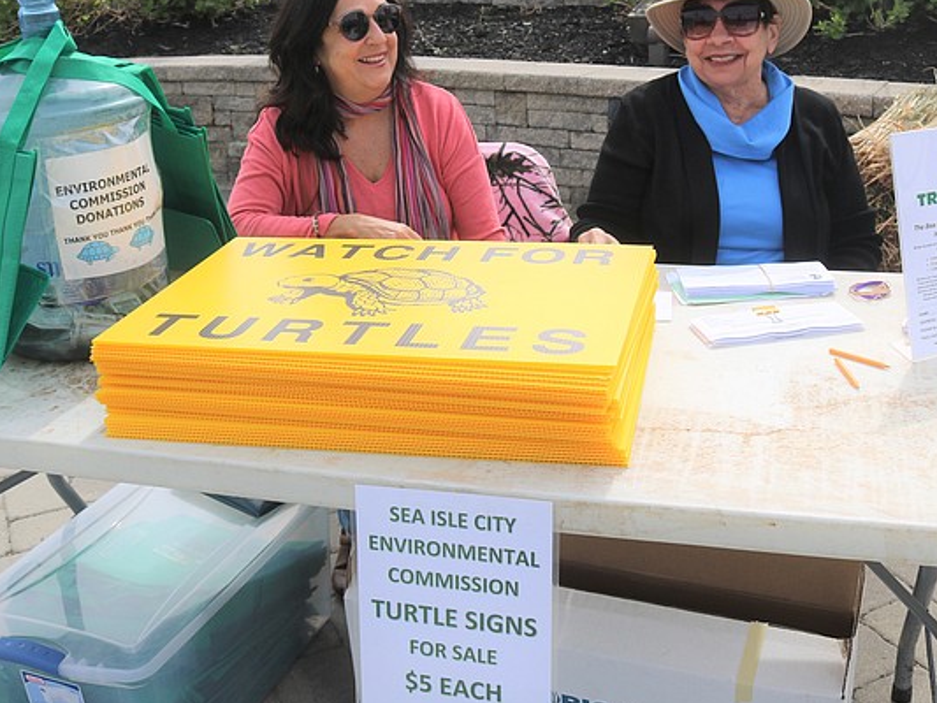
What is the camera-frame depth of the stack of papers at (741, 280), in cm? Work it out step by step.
Edges: (669, 286), (834, 280)
Physical span across the line of sight ≈ 27.8 cm
Apparent span = sqrt((834 - 669)^2 + (286 - 280)^2) = 165 px
Focal length ≈ 1100 px
Depth = focal length * physical span / apparent span = 1100 * 27.8 / 165 = 185.3 cm
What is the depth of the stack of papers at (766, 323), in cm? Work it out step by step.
Edges: (692, 331), (852, 312)
Physical span across the line of sight ≈ 25.0 cm
Apparent span = sqrt((852 - 692)^2 + (331 - 312)^2) = 161 px
Depth = focal length * physical span / apparent span = 1100 * 25.0 / 161 = 170.8 cm
